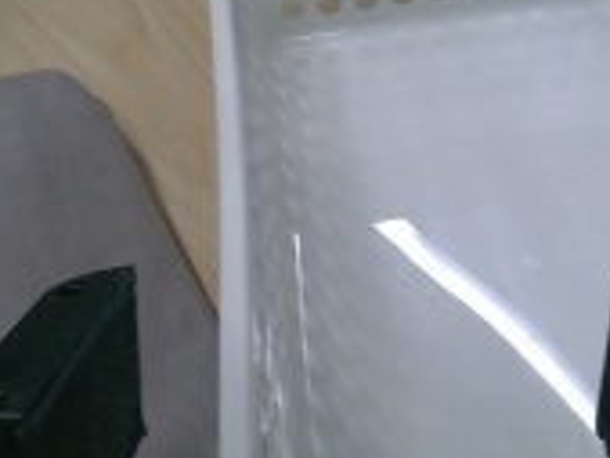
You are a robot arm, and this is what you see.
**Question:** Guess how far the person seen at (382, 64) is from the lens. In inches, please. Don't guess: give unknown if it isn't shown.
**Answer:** unknown

**Question:** What's the distance from my viewpoint to the white basket seen at (254, 427) in inches? Don't guess: give unknown if it isn't shown.
**Answer:** Estimated at 5.6 inches.

**Question:** what is distance of the spot at pixel (232, 124) to the camera
In inches, please.
**Answer:** Depth: 7.1 inches.

**Question:** In this picture, how far from the camera is the spot at pixel (113, 109) in inches?
**Answer:** Maybe 11.9 inches.

